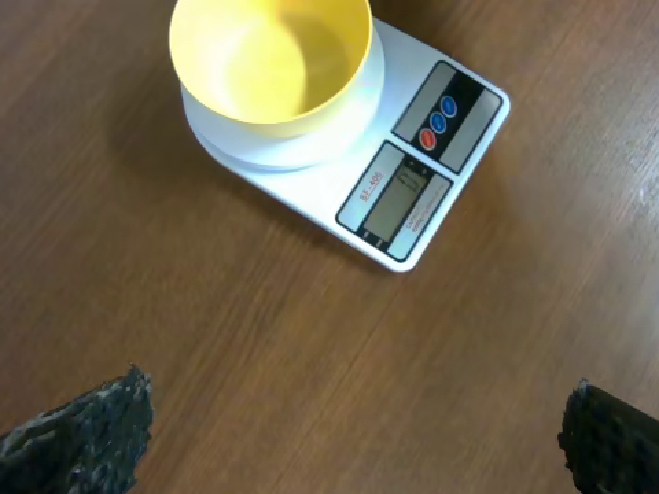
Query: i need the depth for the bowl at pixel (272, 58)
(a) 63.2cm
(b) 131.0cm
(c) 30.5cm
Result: c
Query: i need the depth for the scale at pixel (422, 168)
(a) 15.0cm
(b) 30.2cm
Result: b
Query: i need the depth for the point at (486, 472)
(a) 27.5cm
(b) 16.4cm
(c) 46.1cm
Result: a
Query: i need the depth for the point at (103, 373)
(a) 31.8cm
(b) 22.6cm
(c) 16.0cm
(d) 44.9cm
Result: a
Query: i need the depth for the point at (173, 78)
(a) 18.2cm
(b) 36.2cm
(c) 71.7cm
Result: b
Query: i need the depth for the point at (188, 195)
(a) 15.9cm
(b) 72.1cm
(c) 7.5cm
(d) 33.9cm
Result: d
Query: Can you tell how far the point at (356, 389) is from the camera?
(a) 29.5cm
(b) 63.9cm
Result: a
